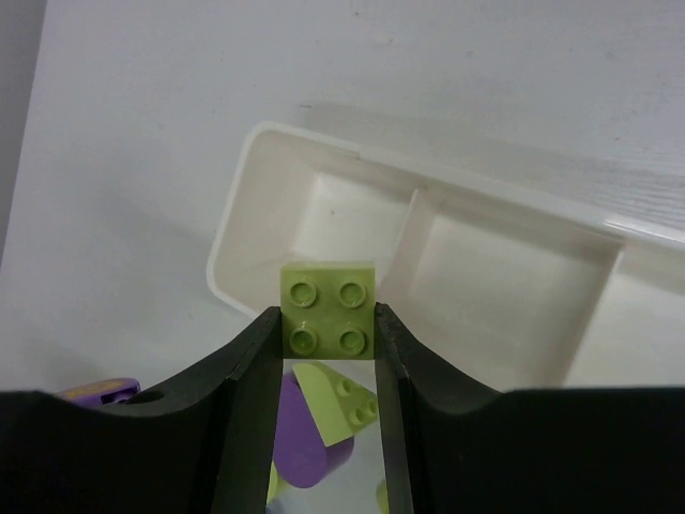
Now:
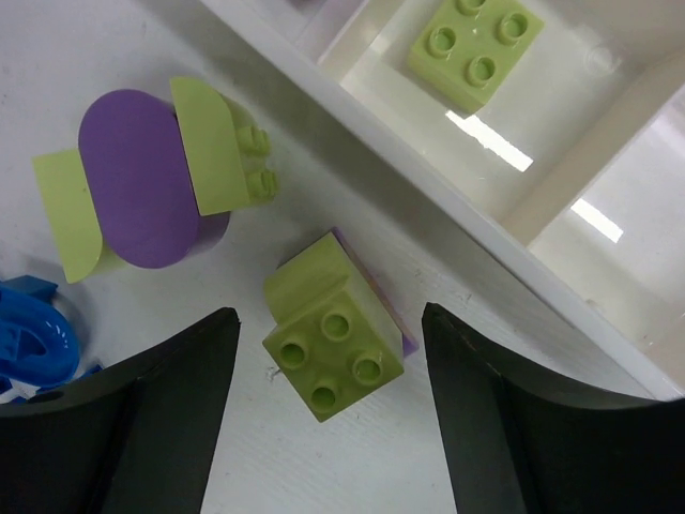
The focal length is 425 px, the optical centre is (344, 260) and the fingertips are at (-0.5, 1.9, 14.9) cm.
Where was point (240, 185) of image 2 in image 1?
[342, 424]
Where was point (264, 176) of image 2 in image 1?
[360, 409]
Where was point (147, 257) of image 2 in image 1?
[303, 481]
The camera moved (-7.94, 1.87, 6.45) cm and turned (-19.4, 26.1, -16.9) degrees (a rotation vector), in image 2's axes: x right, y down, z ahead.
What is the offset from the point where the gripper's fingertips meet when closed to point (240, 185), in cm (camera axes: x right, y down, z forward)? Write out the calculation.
Match in image 1: (342, 424)
Lens distortion: small
With the camera's turn undone = (342, 424) rotated by (19.4, -26.1, 16.9) degrees = (111, 245)
Disparity in x = 111 - 240 = -129 px
Pixels from centre = 111 - 344 = -233 px
Depth = (focal length * move right - pixels from centre * move ahead) / disparity = (425 * (-7.94) - (-233) * 6.45) / (-129) = (-3374.5 - (-1502.85)) / (-129) = -1871.65 / (-129) = 14.5 cm
Right of the camera = (x - centre x) * depth / focal length = (240 - 344) * 14.5 / 425 = -3.5 cm
Down from the camera = (y - centre y) * depth / focal length = (185 - 260) * 14.5 / 425 = -2.6 cm
From the fingertips = (right, down, depth) - fingertips = (-3.5, -2.6, 14.5) - (-0.5, 1.9, 14.9) = (-3.0, -4.5, -0.4) cm
Would closing now pinch that exact spot? no
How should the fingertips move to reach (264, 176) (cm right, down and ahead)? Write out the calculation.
Match in image 1: (360, 409)
Lens distortion: small
With the camera's turn undone = (360, 409) rotated by (19.4, -26.1, 16.9) degrees = (135, 235)
Disparity in x = 135 - 264 = -129 px
Pixels from centre = 135 - 344 = -209 px
Depth = (focal length * move right - pixels from centre * move ahead) / disparity = (425 * (-7.94) - (-209) * 6.45) / (-129) = (-3374.5 - (-1348.05)) / (-129) = -2026.45 / (-129) = 15.7 cm
Right of the camera = (x - centre x) * depth / focal length = (264 - 344) * 15.7 / 425 = -3.0 cm
Down from the camera = (y - centre y) * depth / focal length = (176 - 260) * 15.7 / 425 = -3.1 cm
From the fingertips = (right, down, depth) - fingertips = (-3.0, -3.1, 15.7) - (-0.5, 1.9, 14.9) = (-2.5, -5.0, 0.8) cm
Would closing now pinch that exact spot? no
